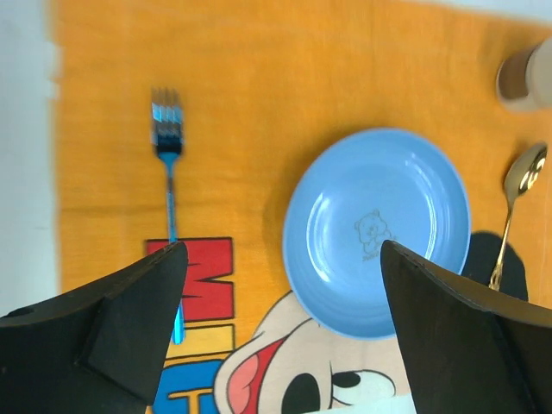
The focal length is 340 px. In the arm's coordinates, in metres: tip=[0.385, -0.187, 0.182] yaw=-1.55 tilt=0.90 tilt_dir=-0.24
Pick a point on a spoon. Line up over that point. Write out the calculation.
Spoon: at (523, 172)
Spot straight below the gripper: (230, 227)
Error right in the image: about 0.320 m
Error up in the image: about 0.053 m
Image right, in the arm's axes = (cos(yaw), sin(yaw)) = (cos(-1.55), sin(-1.55)) = (0.021, -1.000)
Image up, in the arm's axes = (-sin(yaw), cos(yaw)) = (1.000, 0.021)
Move = error right * image right + error up * image up = 0.320 * (0.021, -1.000) + 0.053 * (1.000, 0.021) = (0.060, -0.319) m
Goal = tip + move = (0.385, -0.187) + (0.060, -0.319) = (0.445, -0.506) m
Length of the move = sqrt(0.060^2 + (-0.319)^2) = 0.325 m
Lined up before moving (within 0.02 m)? 0.325 >= 0.02, so no
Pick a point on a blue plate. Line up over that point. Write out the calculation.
Blue plate: at (382, 185)
Spot straight below the gripper: (230, 227)
Error right in the image: about 0.150 m
Error up in the image: about 0.039 m
Image right, in the arm's axes = (cos(yaw), sin(yaw)) = (cos(-1.55), sin(-1.55)) = (0.021, -1.000)
Image up, in the arm's axes = (-sin(yaw), cos(yaw)) = (1.000, 0.021)
Move = error right * image right + error up * image up = 0.150 * (0.021, -1.000) + 0.039 * (1.000, 0.021) = (0.042, -0.149) m
Goal = tip + move = (0.385, -0.187) + (0.042, -0.149) = (0.427, -0.336) m
Length of the move = sqrt(0.042^2 + (-0.149)^2) = 0.155 m
Lined up before moving (within 0.02 m)? 0.155 >= 0.02, so no
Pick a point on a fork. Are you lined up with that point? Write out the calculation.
Fork: at (167, 112)
Spot straight below the gripper: (230, 227)
Error right in the image: about -0.052 m
Error up in the image: about 0.097 m
Image right, in the arm's axes = (cos(yaw), sin(yaw)) = (cos(-1.55), sin(-1.55)) = (0.021, -1.000)
Image up, in the arm's axes = (-sin(yaw), cos(yaw)) = (1.000, 0.021)
Move = error right * image right + error up * image up = -0.052 * (0.021, -1.000) + 0.097 * (1.000, 0.021) = (0.096, 0.054) m
Goal = tip + move = (0.385, -0.187) + (0.096, 0.054) = (0.481, -0.133) m
Length of the move = sqrt(0.096^2 + 0.054^2) = 0.110 m
Lined up (within 0.02 m)? 0.110 >= 0.02, so no
